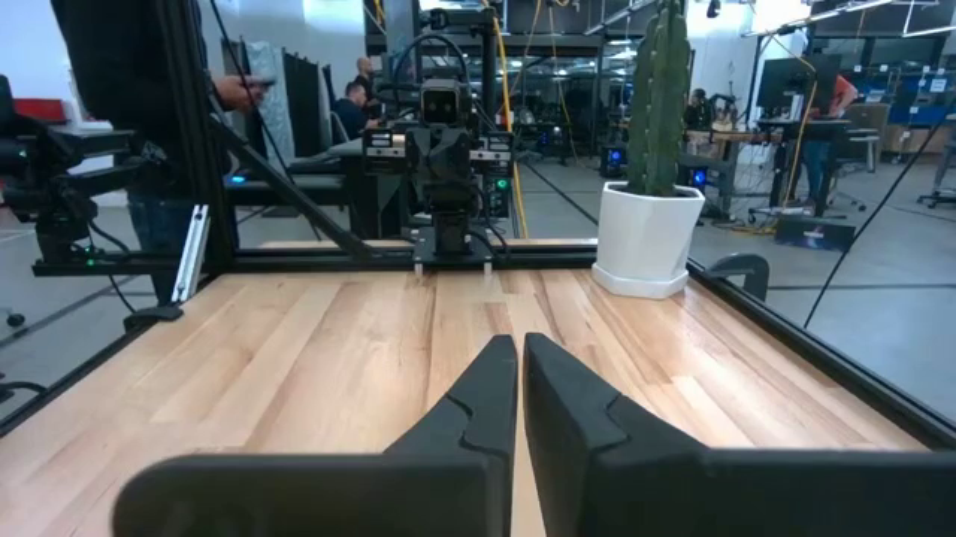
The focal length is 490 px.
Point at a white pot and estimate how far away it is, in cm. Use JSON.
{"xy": [646, 228], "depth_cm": 62.3}
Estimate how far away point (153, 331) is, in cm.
55.9
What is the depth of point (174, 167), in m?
0.808
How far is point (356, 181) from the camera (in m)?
1.225
